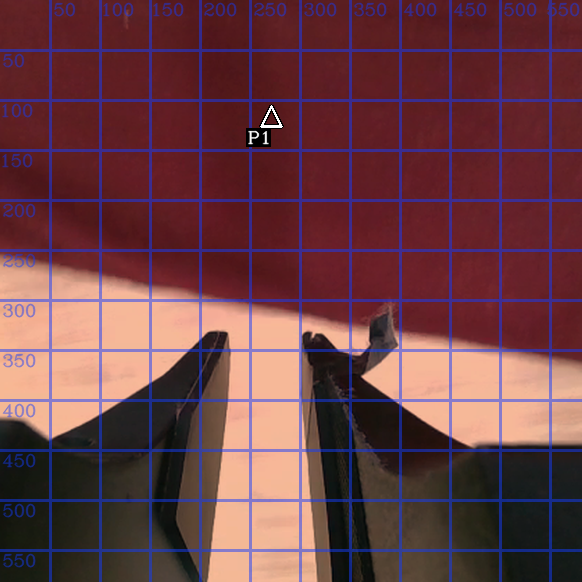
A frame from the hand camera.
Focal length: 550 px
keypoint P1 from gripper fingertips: 8 centimetres
